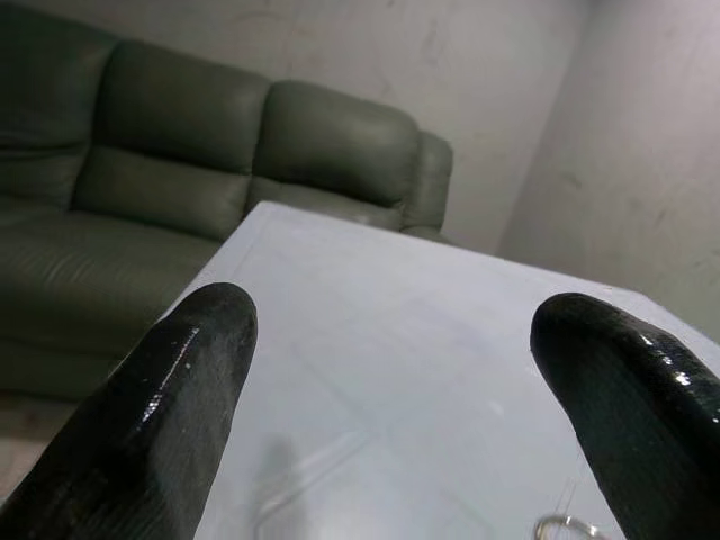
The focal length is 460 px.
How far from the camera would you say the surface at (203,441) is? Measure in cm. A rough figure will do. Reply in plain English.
Along the camera's viewing axis, the surface at (203,441) is 7 cm out.
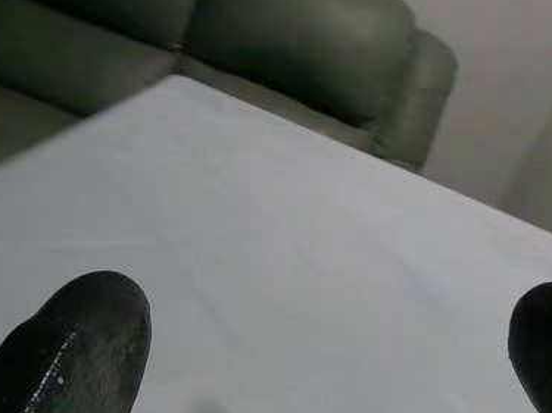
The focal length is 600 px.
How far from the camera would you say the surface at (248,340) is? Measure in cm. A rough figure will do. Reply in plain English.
Along the camera's viewing axis, the surface at (248,340) is 29 cm out.
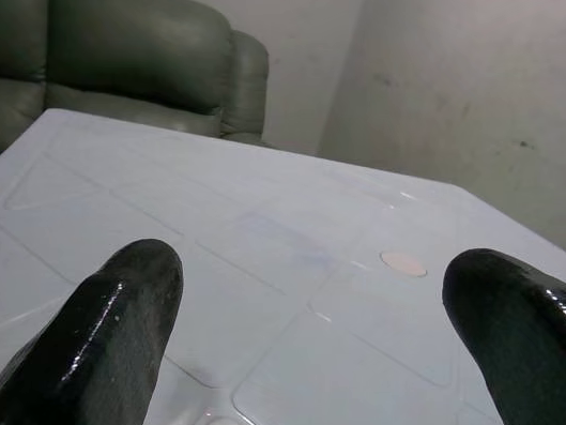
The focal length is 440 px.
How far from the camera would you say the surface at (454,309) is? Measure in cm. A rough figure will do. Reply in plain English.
Along the camera's viewing axis, the surface at (454,309) is 10 cm out.
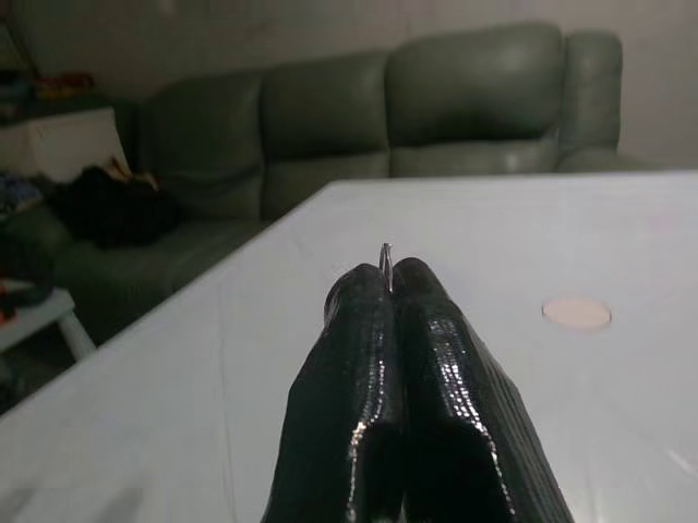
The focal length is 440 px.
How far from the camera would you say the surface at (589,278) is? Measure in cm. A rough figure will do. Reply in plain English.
Along the camera's viewing axis, the surface at (589,278) is 40 cm out.
